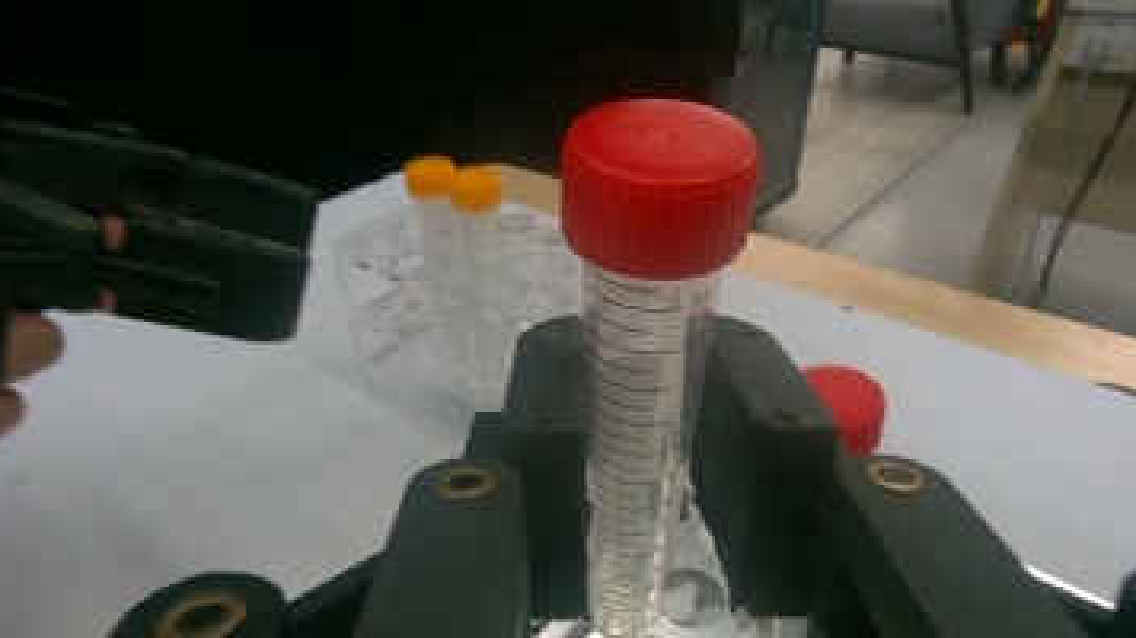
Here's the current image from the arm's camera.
Q: To put the orange cap @ [429, 170] where the red screw cap @ [658, 154] is, should it go right or left in the photo?
A: left
B: right
A: B: right
Q: With fingers that open to 3 cm, is the red screw cap @ [658, 154] too wide for the gripper to close around it?
A: Yes
B: No
A: B: No
Q: In camera depth, does carrying the orange cap @ [429, 170] to the red screw cap @ [658, 154] take it farther from the lens or closer to the lens?
A: closer
B: farther
A: A: closer
